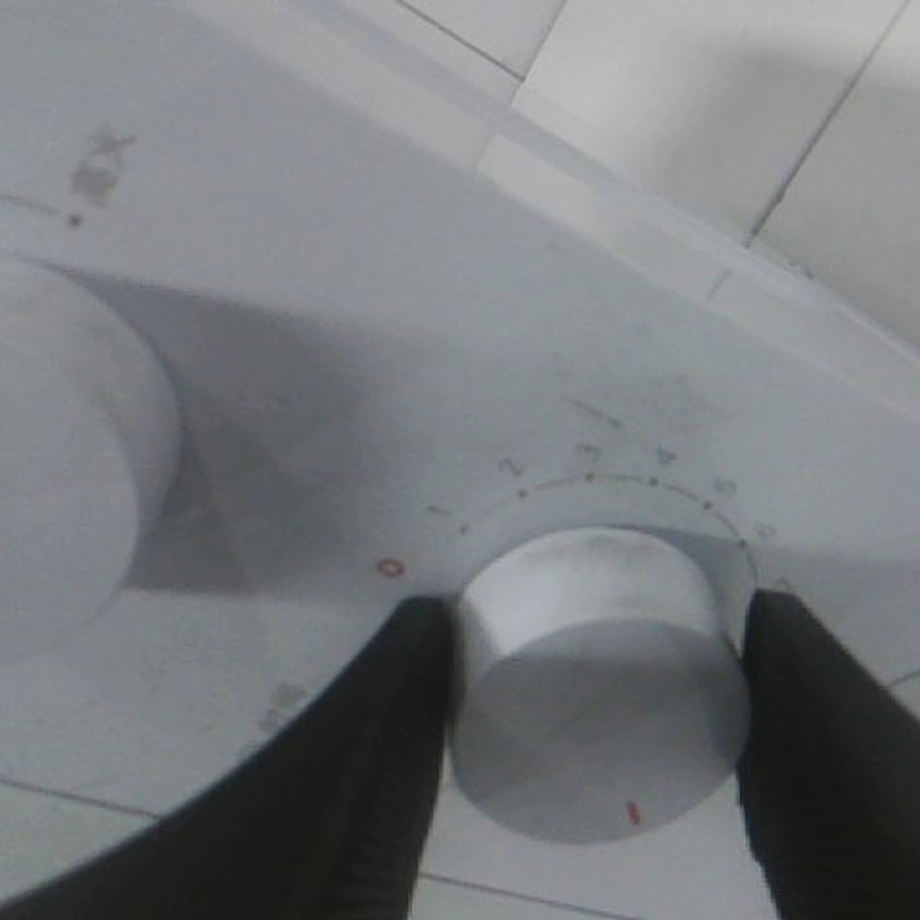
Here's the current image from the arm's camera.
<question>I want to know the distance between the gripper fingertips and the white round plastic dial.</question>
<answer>About 0.5 inches from the white round plastic dial.</answer>
